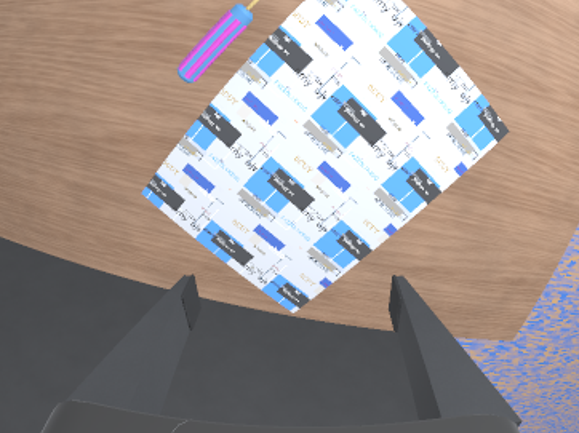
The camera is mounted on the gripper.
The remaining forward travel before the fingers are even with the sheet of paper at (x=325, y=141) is 19.5 cm.
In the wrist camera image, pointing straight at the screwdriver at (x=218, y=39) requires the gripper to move up.
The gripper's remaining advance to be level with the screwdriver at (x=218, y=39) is 17.3 cm.
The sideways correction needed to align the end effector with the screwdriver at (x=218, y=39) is 6.7 cm to the left.
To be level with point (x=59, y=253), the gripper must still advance 20.7 cm.
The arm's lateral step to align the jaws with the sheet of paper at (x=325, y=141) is 1.8 cm to the right.
